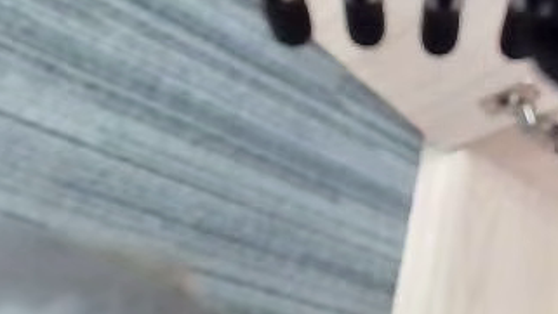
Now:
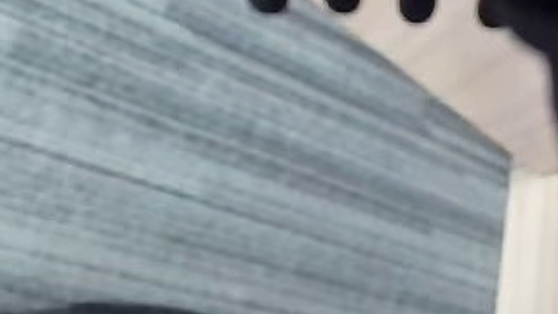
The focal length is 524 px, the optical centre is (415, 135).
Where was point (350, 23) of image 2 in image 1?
out of view
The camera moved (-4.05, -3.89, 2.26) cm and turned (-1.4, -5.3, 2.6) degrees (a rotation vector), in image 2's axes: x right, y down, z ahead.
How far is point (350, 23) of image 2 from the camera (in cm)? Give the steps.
Match in image 1: out of view, so can't triangulate
Estimated depth ~ 43.8 cm
